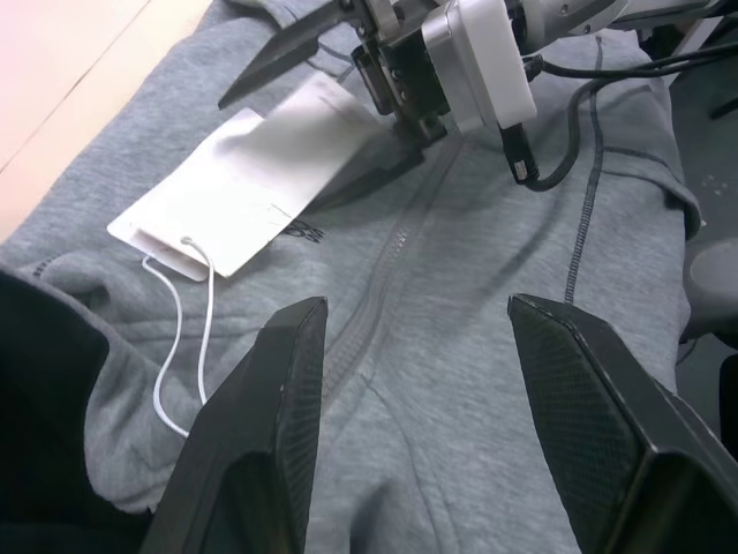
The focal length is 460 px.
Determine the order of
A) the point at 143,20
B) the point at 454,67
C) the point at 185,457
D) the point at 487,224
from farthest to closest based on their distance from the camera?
the point at 143,20, the point at 487,224, the point at 454,67, the point at 185,457

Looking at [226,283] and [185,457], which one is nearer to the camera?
[185,457]

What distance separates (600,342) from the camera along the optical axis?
0.072 metres

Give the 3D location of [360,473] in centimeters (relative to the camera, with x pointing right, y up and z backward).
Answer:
(-0.3, -7.4, -17.2)

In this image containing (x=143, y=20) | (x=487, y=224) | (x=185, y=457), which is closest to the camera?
(x=185, y=457)

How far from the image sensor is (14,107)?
0.289m

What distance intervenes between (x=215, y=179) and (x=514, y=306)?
0.513 ft

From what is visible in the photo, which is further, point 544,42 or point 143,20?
point 143,20

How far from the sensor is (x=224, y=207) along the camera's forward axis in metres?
0.199

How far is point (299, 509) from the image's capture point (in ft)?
0.225

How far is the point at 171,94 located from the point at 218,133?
87 mm

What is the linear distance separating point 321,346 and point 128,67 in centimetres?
31.0

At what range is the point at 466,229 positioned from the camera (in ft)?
0.754

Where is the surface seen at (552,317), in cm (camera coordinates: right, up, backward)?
(3.3, -0.7, -8.2)

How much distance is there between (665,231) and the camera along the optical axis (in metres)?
0.243

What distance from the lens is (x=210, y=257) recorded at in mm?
182

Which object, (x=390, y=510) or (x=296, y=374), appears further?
(x=390, y=510)

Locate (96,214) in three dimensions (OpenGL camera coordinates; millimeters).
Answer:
(-126, 30, -207)

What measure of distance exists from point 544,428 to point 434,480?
10.4cm

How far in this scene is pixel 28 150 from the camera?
0.267 meters

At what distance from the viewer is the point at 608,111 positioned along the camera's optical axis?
0.283 m

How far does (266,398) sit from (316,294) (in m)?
0.133

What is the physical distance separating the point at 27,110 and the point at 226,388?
320 millimetres
